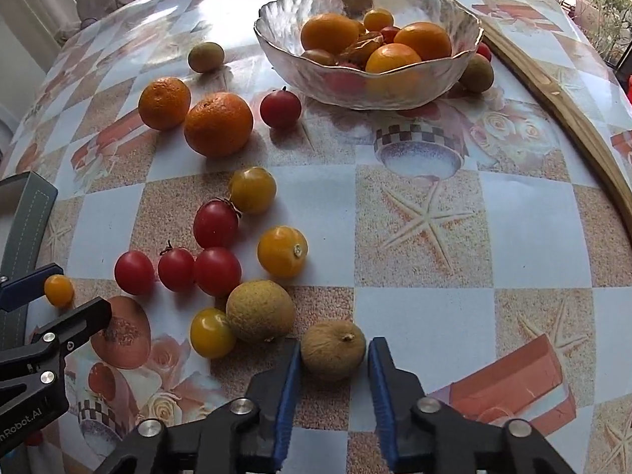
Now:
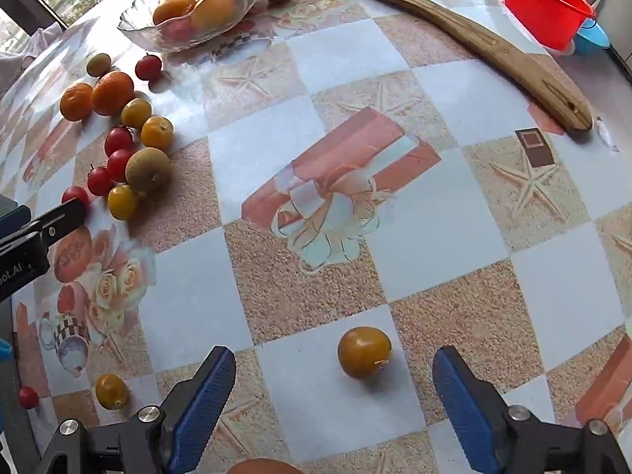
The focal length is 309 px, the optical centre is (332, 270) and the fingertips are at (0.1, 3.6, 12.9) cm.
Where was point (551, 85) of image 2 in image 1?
out of view
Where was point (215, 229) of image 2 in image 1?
[337, 431]
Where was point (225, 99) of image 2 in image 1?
[388, 237]
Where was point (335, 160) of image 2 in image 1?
[493, 399]
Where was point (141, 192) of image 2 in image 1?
[242, 338]
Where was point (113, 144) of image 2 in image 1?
[210, 227]
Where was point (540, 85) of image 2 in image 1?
out of view
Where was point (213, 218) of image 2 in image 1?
[338, 418]
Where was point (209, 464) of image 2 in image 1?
out of view
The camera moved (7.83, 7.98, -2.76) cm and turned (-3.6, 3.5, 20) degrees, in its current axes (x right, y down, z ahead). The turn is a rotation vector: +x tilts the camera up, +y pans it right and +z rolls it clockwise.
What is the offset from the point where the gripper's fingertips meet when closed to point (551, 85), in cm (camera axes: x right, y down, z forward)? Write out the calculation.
In image 1: out of view, so can't triangulate
Estimated depth ≈ 13.5 cm
Right of the camera ≈ 14.3 cm
Down from the camera ≈ -12.1 cm
From the fingertips = (right, down, depth) - fingertips = (14.3, -12.1, 13.5) - (0.1, 3.6, 12.9) = (14.2, -15.7, 0.6) cm
Is that point where the fingertips would close? no
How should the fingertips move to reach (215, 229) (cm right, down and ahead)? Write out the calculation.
In image 1: (337, 431)
Lens distortion: too large to triangulate
Estimated depth ≈ 15.2 cm
Right of the camera ≈ -6.1 cm
Down from the camera ≈ -2.2 cm
From the fingertips = (right, down, depth) - fingertips = (-6.1, -2.2, 15.2) - (0.1, 3.6, 12.9) = (-6.2, -5.8, 2.3) cm
Is that point where the fingertips would close? no
